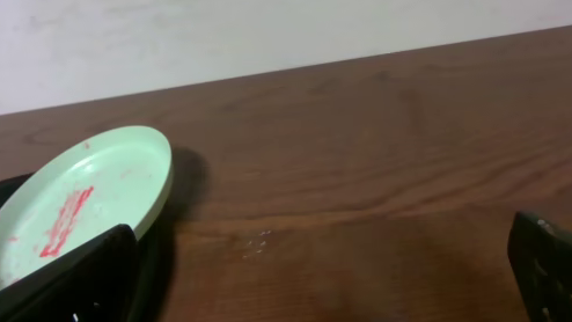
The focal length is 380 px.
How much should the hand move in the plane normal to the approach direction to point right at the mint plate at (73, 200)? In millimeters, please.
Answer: 240 millimetres to the left, 164 millimetres down
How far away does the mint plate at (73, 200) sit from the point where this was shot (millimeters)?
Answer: 372 millimetres
